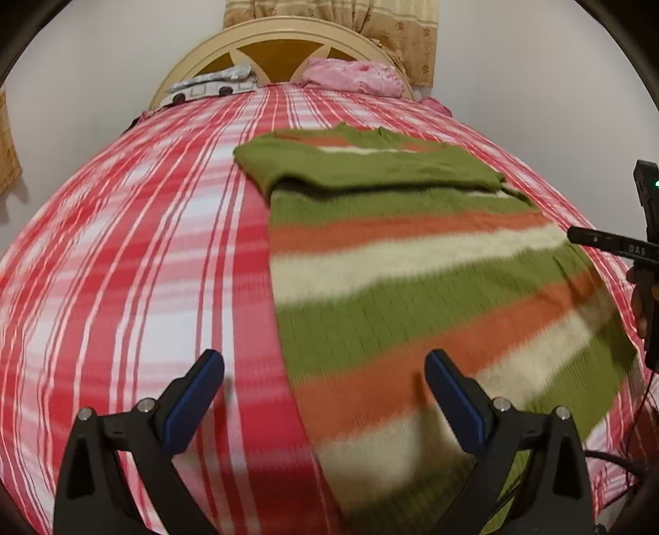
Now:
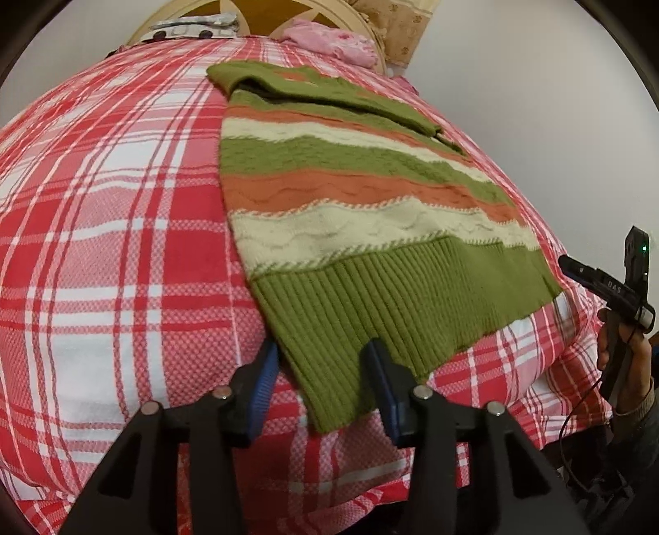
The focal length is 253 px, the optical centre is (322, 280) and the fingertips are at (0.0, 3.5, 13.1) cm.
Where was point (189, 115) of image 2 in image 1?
[225, 246]
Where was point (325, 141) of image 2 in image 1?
[404, 282]
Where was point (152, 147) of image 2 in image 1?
[192, 323]
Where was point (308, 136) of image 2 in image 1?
[383, 280]
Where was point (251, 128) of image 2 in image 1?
[308, 278]
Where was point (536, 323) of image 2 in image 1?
[610, 417]
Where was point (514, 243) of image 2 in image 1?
[596, 328]
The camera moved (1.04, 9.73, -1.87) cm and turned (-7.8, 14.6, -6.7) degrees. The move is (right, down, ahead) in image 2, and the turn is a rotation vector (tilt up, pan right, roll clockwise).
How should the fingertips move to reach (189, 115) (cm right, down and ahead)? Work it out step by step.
Match in image 1: (225, 246)
Lens distortion: too large to triangulate
Depth ≈ 18.2 cm
Right of the camera ≈ -13.0 cm
Down from the camera ≈ -16.1 cm
From the fingertips = (right, down, depth) - fingertips = (-13.0, -16.1, 18.2) - (0.0, 3.5, 13.1) = (-13.0, -19.6, 5.1) cm
If I closed now, would that point be between the fingertips? no
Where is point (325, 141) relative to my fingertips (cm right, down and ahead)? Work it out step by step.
Match in image 1: (404, 282)
Lens distortion: too large to triangulate
Depth ≈ 18.7 cm
Right of the camera ≈ 0.3 cm
Down from the camera ≈ -11.5 cm
From the fingertips = (right, down, depth) - fingertips = (0.3, -11.5, 18.7) - (0.0, 3.5, 13.1) = (0.3, -15.0, 5.6) cm
If I closed now, would that point be between the fingertips? no
